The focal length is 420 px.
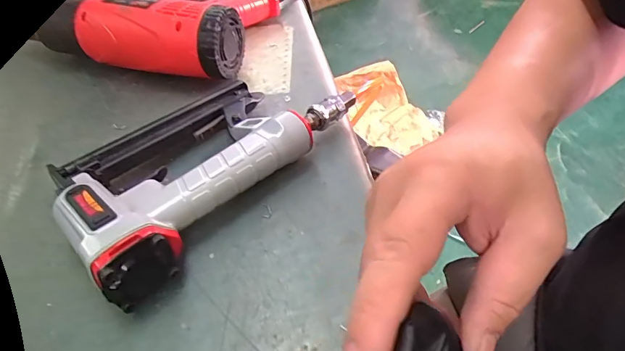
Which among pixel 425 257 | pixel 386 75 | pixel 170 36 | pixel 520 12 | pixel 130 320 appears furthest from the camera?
pixel 386 75

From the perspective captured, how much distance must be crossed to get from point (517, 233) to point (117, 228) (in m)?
0.214

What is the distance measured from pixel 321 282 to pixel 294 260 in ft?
0.083

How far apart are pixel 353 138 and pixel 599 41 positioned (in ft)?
0.622

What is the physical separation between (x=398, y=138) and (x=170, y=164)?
1.199m

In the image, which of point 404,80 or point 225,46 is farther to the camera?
point 404,80

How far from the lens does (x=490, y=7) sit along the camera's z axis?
7.274ft

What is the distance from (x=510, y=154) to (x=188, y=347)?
20.5 centimetres

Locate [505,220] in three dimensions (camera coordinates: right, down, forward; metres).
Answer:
(0.085, 0.020, 0.187)

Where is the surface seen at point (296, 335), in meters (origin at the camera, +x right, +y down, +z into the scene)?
(-0.010, 0.095, 0.253)

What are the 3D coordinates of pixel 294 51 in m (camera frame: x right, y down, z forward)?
(-0.021, -0.138, 0.472)

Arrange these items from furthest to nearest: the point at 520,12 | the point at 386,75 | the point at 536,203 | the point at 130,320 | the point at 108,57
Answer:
the point at 386,75, the point at 108,57, the point at 520,12, the point at 130,320, the point at 536,203

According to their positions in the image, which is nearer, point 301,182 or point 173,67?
point 301,182

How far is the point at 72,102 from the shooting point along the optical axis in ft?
1.379

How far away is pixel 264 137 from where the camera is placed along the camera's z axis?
1.066ft

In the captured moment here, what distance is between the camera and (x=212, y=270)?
0.938 ft

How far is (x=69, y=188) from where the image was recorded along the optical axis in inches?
11.05

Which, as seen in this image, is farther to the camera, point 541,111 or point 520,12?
point 520,12

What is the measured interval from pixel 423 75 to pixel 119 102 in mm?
1634

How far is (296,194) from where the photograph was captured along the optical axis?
1.090 feet

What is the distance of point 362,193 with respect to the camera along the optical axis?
0.334m

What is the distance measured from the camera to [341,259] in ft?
0.945

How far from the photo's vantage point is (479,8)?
2234mm
